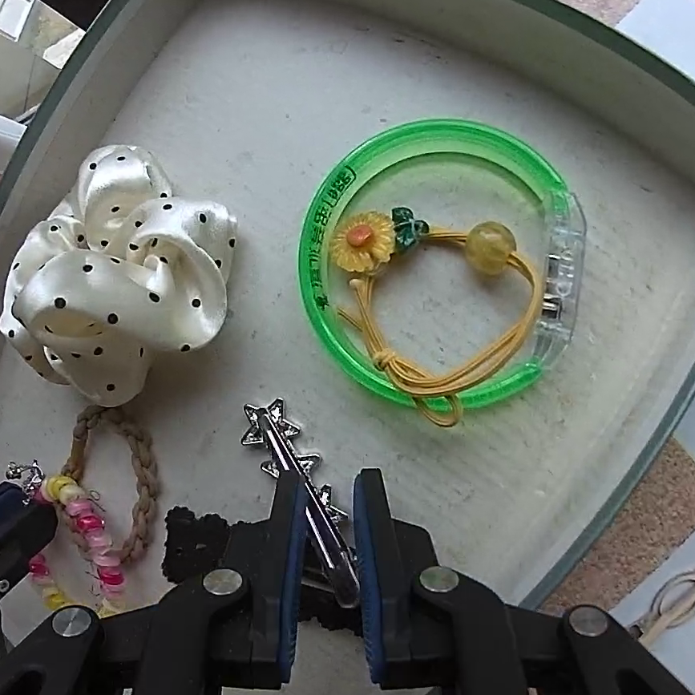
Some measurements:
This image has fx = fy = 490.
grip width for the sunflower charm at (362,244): 2 cm
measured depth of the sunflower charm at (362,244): 13 cm
